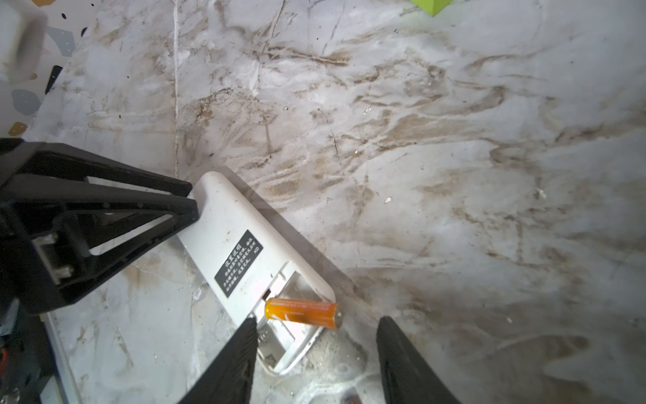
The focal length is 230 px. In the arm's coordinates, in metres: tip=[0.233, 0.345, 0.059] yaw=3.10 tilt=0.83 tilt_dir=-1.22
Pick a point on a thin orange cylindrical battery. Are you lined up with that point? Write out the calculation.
Thin orange cylindrical battery: pixel (315, 313)
Where the gripper would land if lowered vertically: (326, 322)
Offset right in the image ~ -0.006 m
Offset up in the image ~ 0.003 m
Image right, in the arm's axes = (cos(yaw), sin(yaw)) = (cos(3.10), sin(3.10)) = (-0.999, 0.042)
Image up, in the arm's axes = (-sin(yaw), cos(yaw)) = (-0.042, -0.999)
Move = offset right * image right + offset up * image up = -0.006 * (-0.999, 0.042) + 0.003 * (-0.042, -0.999) = (0.006, -0.003) m
Goal = tip + move = (0.233, 0.345) + (0.006, -0.003) = (0.239, 0.342) m
Length of the move = sqrt(0.006**2 + (-0.003)**2) = 0.007 m
Lined up (within 0.02 m)? 0.007 < 0.02, so yes
